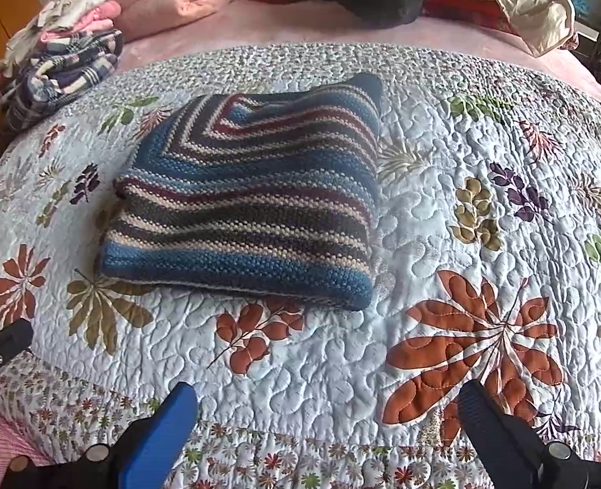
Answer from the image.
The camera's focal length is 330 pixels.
From the camera's viewpoint, is the surface at [428, 77] closer in than the surface at [436, 324]? (Y/N)

N

How far is it from the surface at [436, 324] over to the surface at [328, 190]? Reply in plain English.

Approximately 5.5 inches.

What's the z-distance of the surface at [525, 403] from the camera? Reply in plain English.

Close to 7.5 inches.

dist the surface at [428, 77] to the surface at [147, 355]? Reply in plain English.

My estimate is 21.0 inches.

Camera-to-surface at [328, 190] range? Reply in plain English.

It's about 9.8 inches away.

In three-dimensional space, how far apart are the surface at [487, 238] and the surface at [525, 403]? Reply in plain English.

About 6.4 inches, straight-line.

